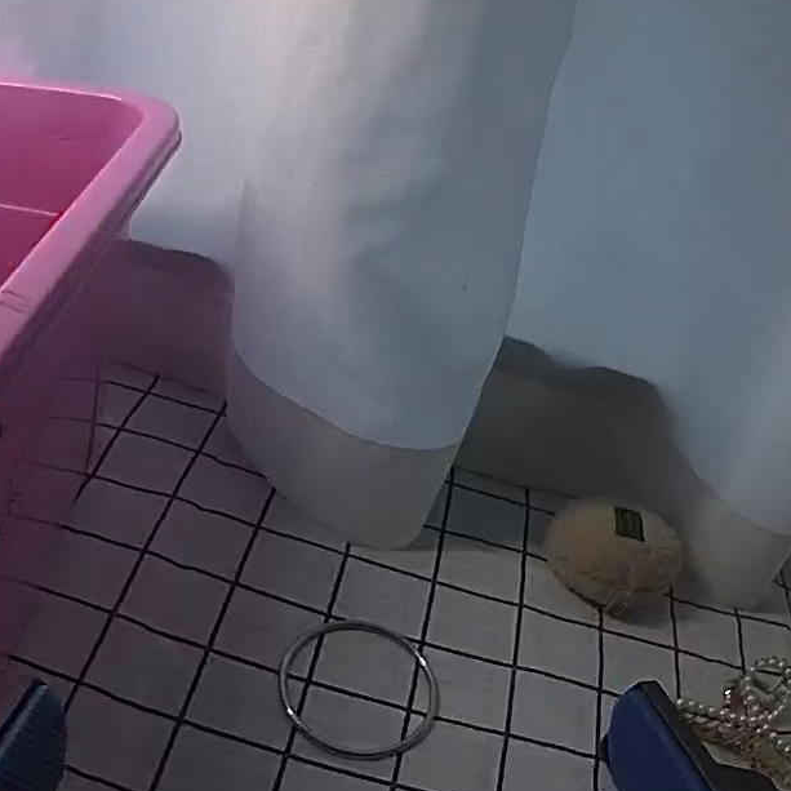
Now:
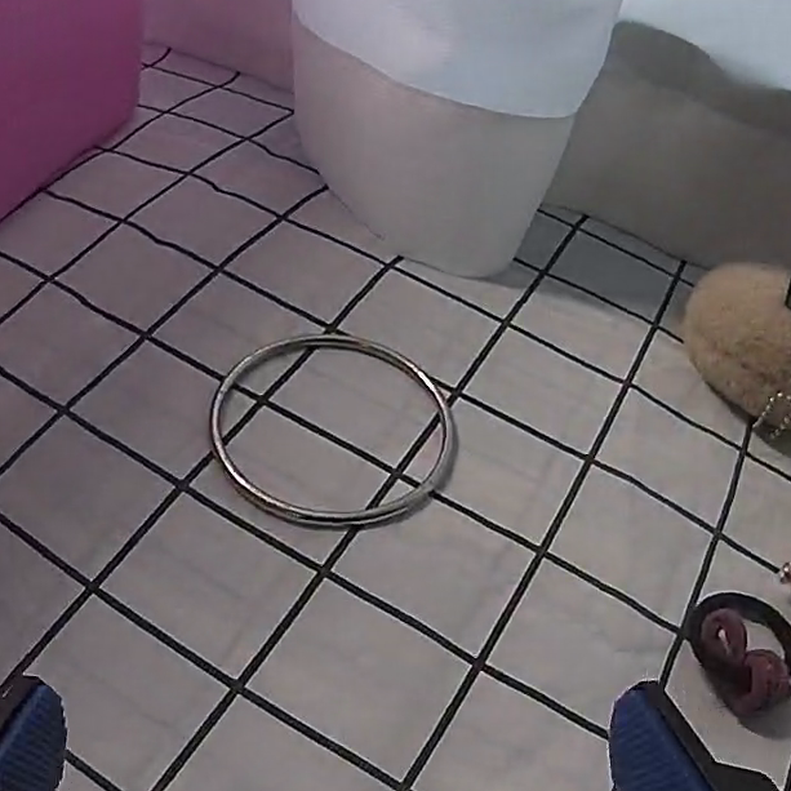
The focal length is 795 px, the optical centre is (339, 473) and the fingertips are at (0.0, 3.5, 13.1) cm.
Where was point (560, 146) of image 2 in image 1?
[455, 453]
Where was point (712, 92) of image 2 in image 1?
[545, 374]
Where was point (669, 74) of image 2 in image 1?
[513, 365]
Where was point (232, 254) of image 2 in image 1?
[239, 568]
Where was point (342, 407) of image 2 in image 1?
[358, 672]
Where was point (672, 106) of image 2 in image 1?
[514, 385]
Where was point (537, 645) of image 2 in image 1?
out of view
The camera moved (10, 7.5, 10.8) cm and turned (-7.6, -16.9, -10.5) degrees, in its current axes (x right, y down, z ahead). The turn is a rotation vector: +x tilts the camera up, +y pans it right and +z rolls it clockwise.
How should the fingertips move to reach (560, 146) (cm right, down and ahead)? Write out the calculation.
In image 1: (455, 453)
Lens distortion: too large to triangulate
Estimated depth ≈ 25.3 cm
Right of the camera ≈ 7.7 cm
Down from the camera ≈ -11.4 cm
Offset = (right, down, depth) - fingertips = (7.7, -11.4, 25.3) - (0.0, 3.5, 13.1) = (7.7, -14.9, 12.2) cm
Between the fingers? no
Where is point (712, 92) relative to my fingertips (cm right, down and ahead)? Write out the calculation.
In image 1: (545, 374)
Lens distortion: too large to triangulate
Estimated depth ≈ 26.1 cm
Right of the camera ≈ 14.6 cm
Down from the camera ≈ -14.9 cm
Offset = (right, down, depth) - fingertips = (14.6, -14.9, 26.1) - (0.0, 3.5, 13.1) = (14.6, -18.4, 13.0) cm
Between the fingers? no
